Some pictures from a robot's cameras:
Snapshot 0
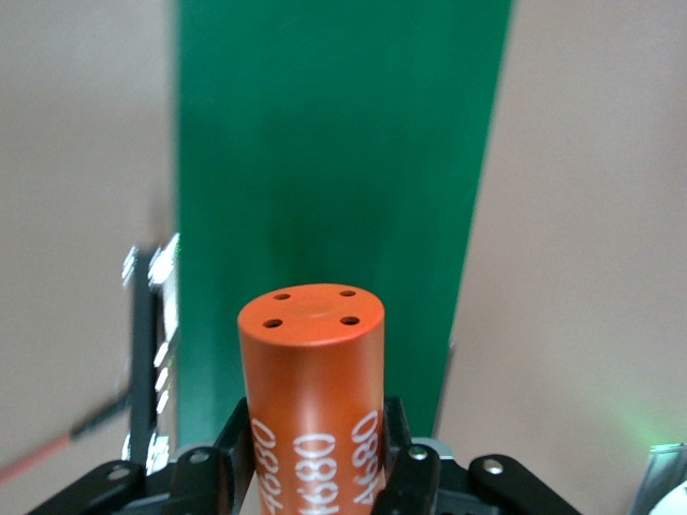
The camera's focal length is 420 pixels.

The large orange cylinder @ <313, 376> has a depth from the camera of 0.110 m.
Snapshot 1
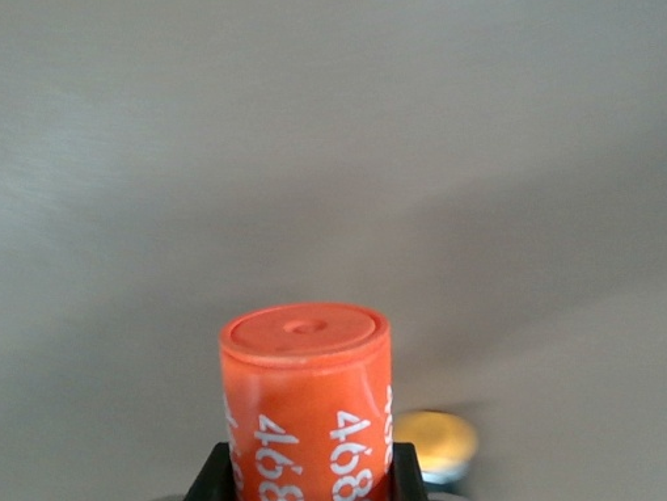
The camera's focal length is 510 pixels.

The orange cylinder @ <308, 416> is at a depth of 0.114 m.
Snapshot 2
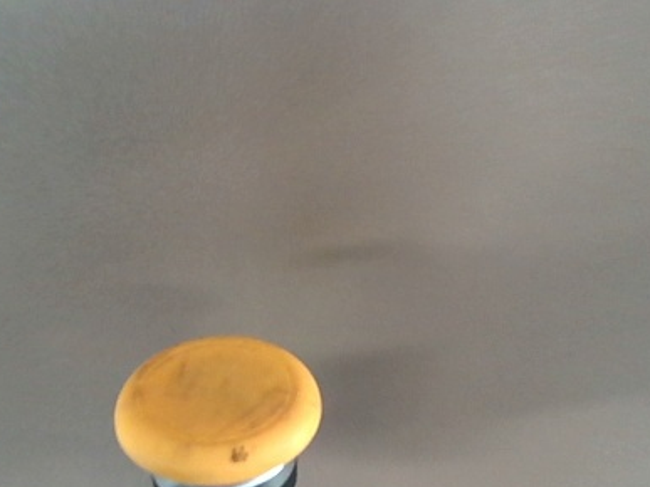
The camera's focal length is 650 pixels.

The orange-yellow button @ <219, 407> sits 0.118 m from the camera.
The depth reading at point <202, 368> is 0.126 m.
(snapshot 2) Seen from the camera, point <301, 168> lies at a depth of 0.161 m.
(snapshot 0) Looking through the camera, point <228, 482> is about 0.119 m away.
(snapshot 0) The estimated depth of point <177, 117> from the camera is 0.174 m.
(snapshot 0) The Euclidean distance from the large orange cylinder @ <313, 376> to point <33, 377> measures 0.243 m.
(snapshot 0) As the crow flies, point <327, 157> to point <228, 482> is 0.136 m.
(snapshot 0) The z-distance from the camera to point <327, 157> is 0.192 m.
